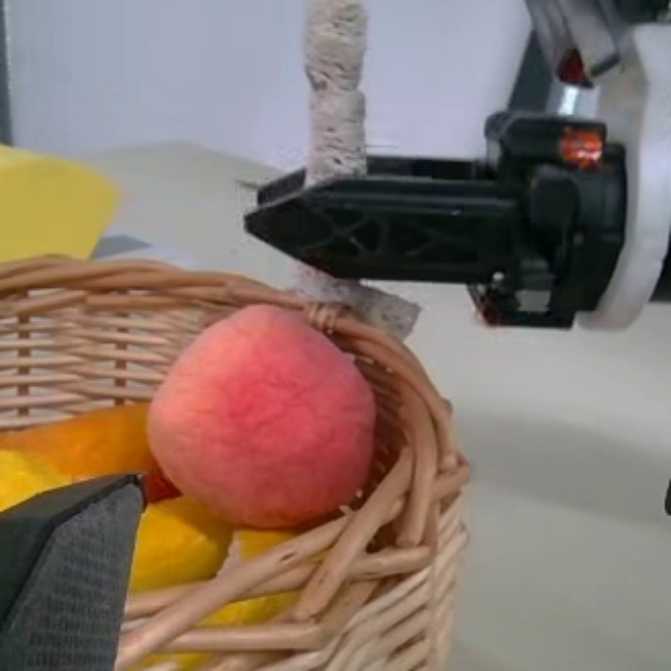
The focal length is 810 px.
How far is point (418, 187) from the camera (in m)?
0.221
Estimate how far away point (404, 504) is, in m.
0.163
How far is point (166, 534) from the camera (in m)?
0.232
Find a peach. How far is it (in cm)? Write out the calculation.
Position in the image: (262, 410)
Edges: (181, 354), (352, 497)
Apparent size = √((352 − 181)² + (497 − 354)²) = 223 px
Physical size ≈ 6.0 cm
Distance from the camera = focal length × physical size ÷ apparent size = 810 × 6.0 ÷ 223 = 21.8 cm
